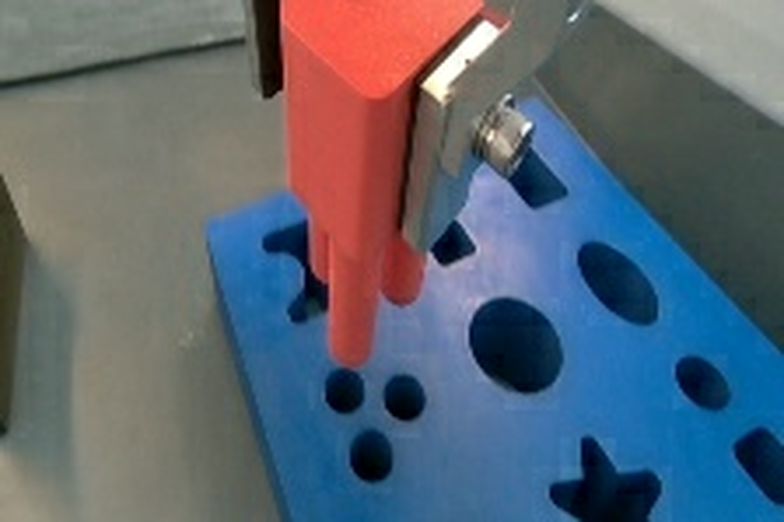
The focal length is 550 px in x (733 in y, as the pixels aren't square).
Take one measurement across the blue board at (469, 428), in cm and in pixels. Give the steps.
Real span ≈ 23.5 cm
Edge pixels: (273, 486), (767, 342)
Span in the image = sqrt((767 - 273)^2 + (486 - 342)^2) = 515 px
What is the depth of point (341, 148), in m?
0.128
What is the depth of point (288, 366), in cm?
25.0
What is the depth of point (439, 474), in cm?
22.1
